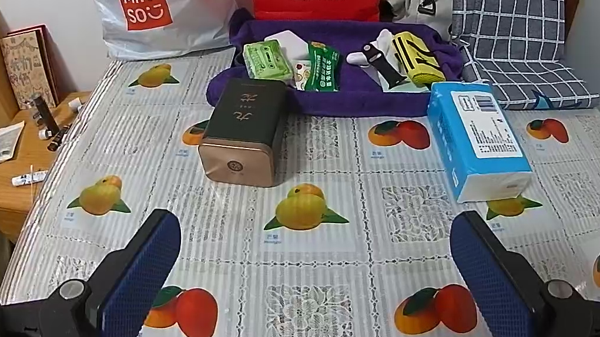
- Pick the item nearer the photo's right edge: the yellow pouch or the green snack packet at x=323, y=70?
A: the green snack packet B: the yellow pouch
- B
- If the picture were rotated 270 degrees clockwise, would the blue tissue pack at x=478, y=139 appear below or above the green snack packet at x=323, y=70?
A: below B: above
- B
- Suppose the image is a map with north at the top. Is the blue tissue pack at x=478, y=139 north of the green tissue pack at x=267, y=60?
A: no B: yes
- A
- After turning the image a quarter turn counterclockwise, would the green tissue pack at x=267, y=60 sit below or above the yellow pouch?
A: above B: below
- B
- Measuring x from the photo's centre, increasing to the right, is the checked blue cushion at x=510, y=1's horizontal error negative or positive?
A: positive B: negative
- A
